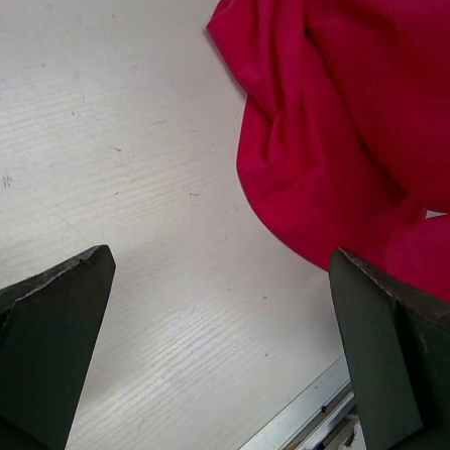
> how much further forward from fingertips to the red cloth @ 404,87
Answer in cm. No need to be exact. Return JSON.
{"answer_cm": 16}
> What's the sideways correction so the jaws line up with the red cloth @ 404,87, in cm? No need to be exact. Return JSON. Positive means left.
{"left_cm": -12}
